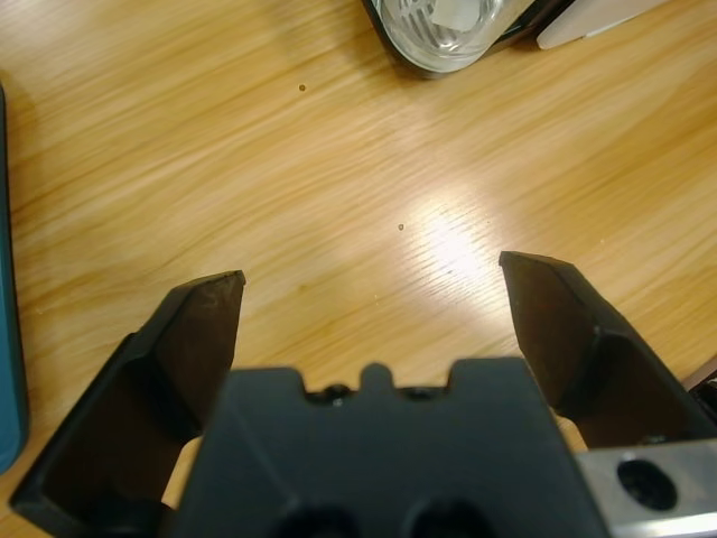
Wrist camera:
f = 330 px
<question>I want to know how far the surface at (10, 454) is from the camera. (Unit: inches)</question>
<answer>Maybe 7.1 inches.</answer>
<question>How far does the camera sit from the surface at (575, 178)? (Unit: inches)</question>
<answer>The camera is 9.0 inches from the surface at (575, 178).</answer>
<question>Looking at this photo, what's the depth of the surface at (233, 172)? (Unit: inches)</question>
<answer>About 7.6 inches.</answer>
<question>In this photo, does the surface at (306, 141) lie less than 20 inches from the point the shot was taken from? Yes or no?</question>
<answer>yes</answer>
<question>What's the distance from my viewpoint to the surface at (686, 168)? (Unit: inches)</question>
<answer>It's about 9.6 inches away.</answer>
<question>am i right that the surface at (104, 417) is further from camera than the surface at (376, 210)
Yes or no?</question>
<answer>no</answer>
